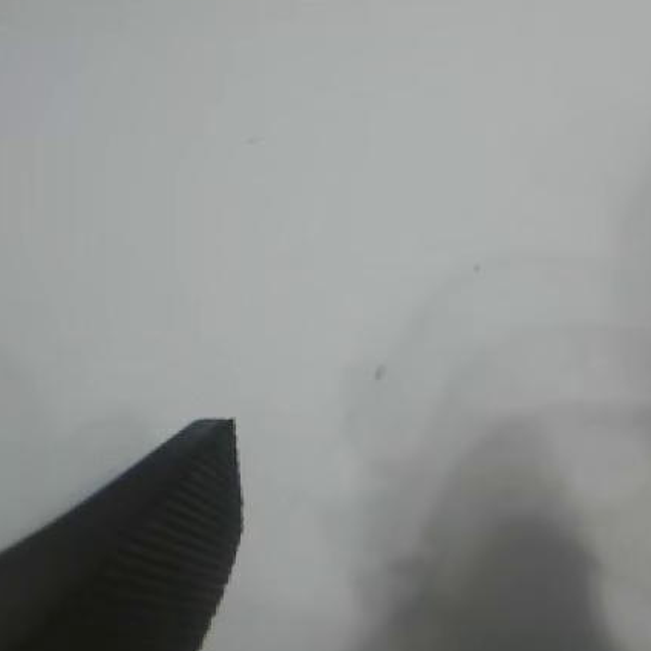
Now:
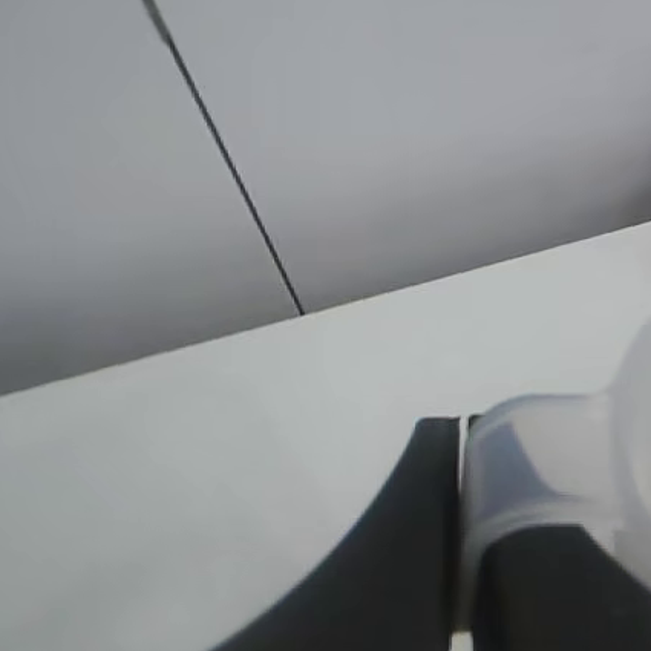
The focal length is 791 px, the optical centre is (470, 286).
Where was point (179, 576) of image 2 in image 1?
[176, 158]
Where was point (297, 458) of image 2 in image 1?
[364, 64]
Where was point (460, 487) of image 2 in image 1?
on the gripper
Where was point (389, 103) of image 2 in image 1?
out of view
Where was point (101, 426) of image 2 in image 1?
[93, 12]
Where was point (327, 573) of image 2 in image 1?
on the gripper
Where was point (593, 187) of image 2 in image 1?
out of view
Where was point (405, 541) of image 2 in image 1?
on the gripper
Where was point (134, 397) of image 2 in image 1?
out of view
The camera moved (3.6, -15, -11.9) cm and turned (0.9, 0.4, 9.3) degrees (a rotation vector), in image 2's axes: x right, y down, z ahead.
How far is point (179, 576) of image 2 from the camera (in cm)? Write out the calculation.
In image 1: (176, 158)
Lens distortion: small
Without the rotation = (176, 158) rotated by (-0.9, -0.4, -9.3) degrees = (154, 220)
Disparity in y = 220 - 576 = -356 px
Pixels from centre = 220 - 286 = -66 px
Depth = (focal length × move down - pixels from centre × move ahead) / disparity = (791 × (-15) - (-66) × (-11.9)) / (-356) = (-11865 - 785.4) / (-356) = -12650.4 / (-356) = 35.5 cm
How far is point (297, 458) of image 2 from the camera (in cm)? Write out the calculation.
In image 1: (364, 64)
Lens distortion: small
Without the rotation = (364, 64) rotated by (-0.9, -0.4, -9.3) degrees = (325, 97)
Disparity in y = 97 - 458 = -361 px
Pixels from centre = 97 - 286 = -189 px
Depth = (focal length × move down - pixels from centre × move ahead) / disparity = (791 × (-15) - (-189) × (-11.9)) / (-361) = (-11865 - 2249.1) / (-361) = -14114.1 / (-361) = 39.1 cm
